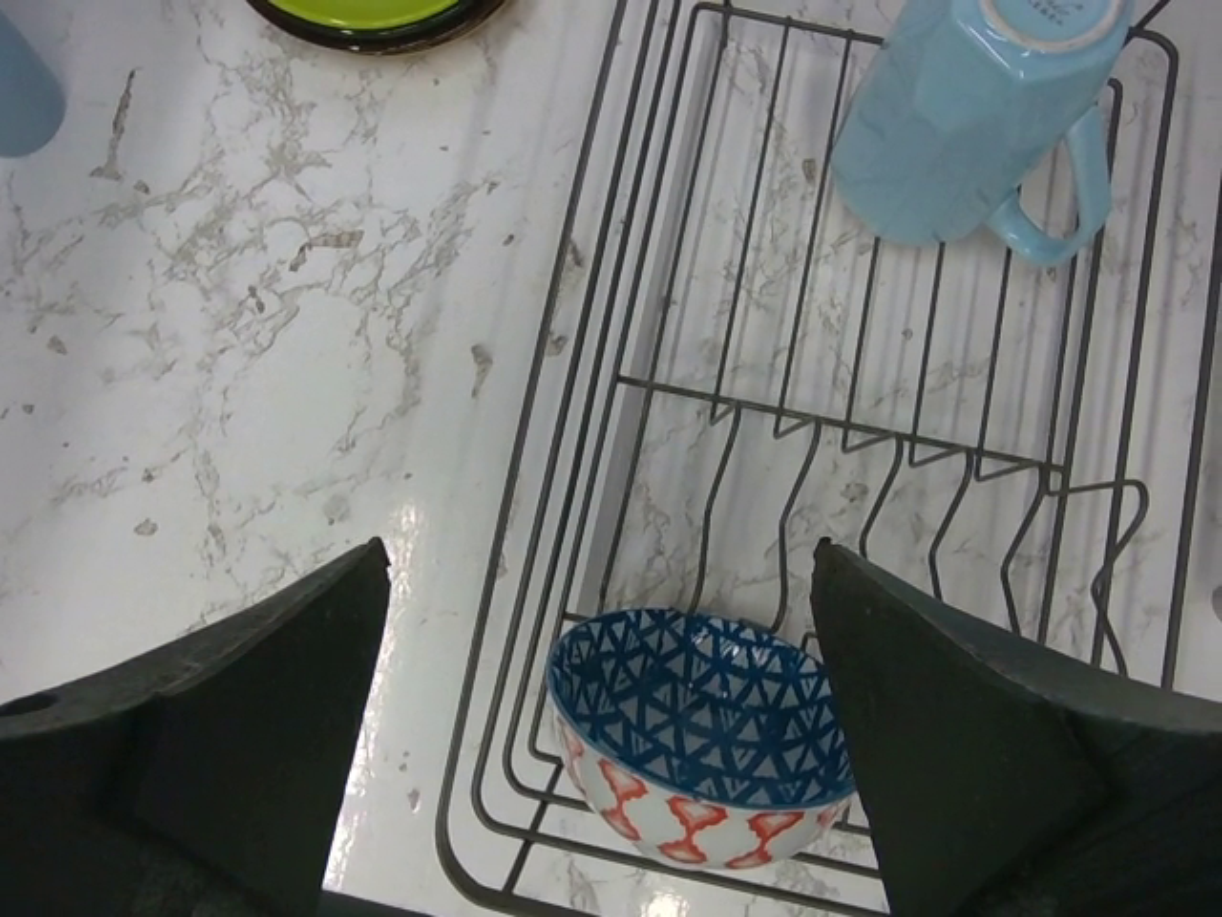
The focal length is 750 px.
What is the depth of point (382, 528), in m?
0.354
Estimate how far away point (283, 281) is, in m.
0.370
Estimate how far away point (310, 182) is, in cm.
37.6
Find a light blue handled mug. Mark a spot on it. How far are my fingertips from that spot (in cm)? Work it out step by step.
Where the fingertips would meet: at (598, 564), depth ≈ 14.9 cm
Light blue handled mug: at (978, 85), depth ≈ 24.8 cm
Ahead = object depth - fingertip depth = 24.8 - 14.9 = 9.9 cm
Right of the fingertips ≈ 12.6 cm
Down from the fingertips ≈ -14.7 cm
Total distance = √(ahead² + right² + down²) = √(9.9² + 12.6² + (-14.7)²) = 21.7 cm
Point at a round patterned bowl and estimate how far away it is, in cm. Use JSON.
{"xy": [701, 740], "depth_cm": 30.6}
